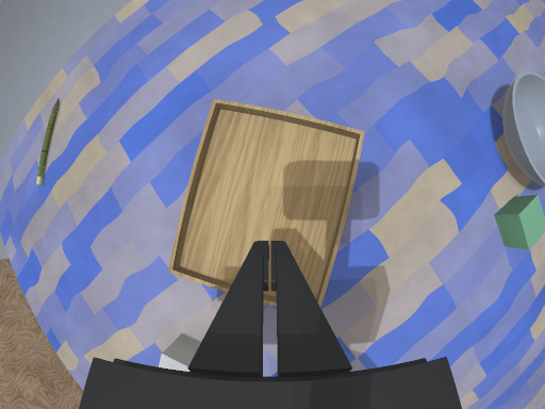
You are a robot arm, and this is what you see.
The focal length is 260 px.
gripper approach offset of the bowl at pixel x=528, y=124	7.4 centimetres
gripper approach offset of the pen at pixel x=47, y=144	10.1 centimetres
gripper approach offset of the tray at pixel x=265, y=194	5.2 centimetres
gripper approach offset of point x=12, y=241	4.7 centimetres
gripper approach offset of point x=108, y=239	4.3 centimetres
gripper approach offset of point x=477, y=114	8.3 centimetres
